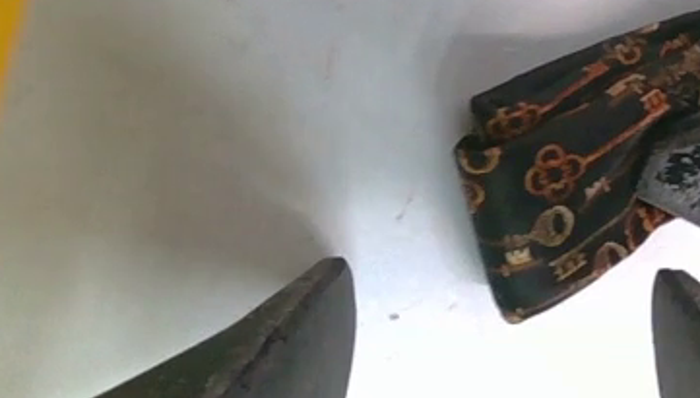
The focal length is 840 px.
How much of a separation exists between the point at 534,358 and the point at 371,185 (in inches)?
2.27

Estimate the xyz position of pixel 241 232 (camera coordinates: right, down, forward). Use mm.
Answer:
(-18, 6, 148)

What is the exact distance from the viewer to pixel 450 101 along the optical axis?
0.154 meters

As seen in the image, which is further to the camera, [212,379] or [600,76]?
[600,76]

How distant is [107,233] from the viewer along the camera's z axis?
0.140 meters

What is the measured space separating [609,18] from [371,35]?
51 millimetres

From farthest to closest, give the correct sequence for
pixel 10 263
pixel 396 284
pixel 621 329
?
1. pixel 621 329
2. pixel 396 284
3. pixel 10 263

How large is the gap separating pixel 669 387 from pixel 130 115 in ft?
0.305

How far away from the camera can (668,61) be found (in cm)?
15.4

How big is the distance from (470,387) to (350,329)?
0.037m

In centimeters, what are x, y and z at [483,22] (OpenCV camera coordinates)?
(2.5, -3.2, 15.1)

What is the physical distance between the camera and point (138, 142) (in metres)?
0.138

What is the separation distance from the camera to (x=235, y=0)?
0.447 feet

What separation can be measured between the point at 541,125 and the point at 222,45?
0.056 meters

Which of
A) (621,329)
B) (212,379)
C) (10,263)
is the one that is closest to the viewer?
(212,379)

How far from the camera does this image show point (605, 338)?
0.184m

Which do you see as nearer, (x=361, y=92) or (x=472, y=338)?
(x=361, y=92)

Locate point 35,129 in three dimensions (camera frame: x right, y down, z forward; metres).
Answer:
(-0.045, -0.010, 0.132)

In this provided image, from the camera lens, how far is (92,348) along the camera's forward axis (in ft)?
0.476

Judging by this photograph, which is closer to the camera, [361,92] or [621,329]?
[361,92]

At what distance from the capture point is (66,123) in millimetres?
133

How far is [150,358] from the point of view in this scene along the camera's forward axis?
5.87 inches
